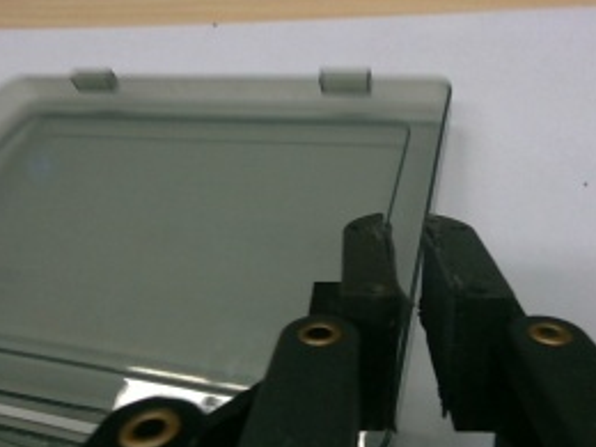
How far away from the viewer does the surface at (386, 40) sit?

Roughly 0.225 meters from the viewpoint.

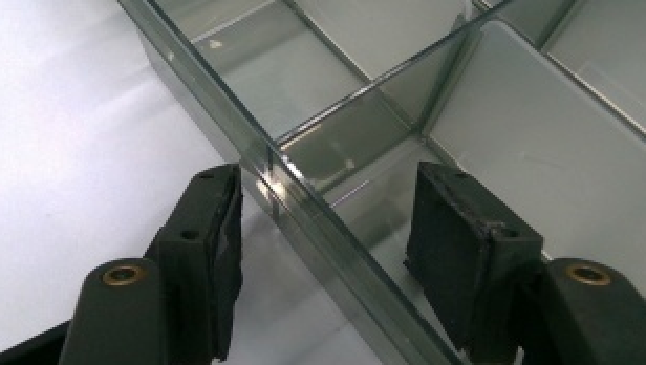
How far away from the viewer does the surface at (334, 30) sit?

Roughly 0.133 meters from the viewpoint.

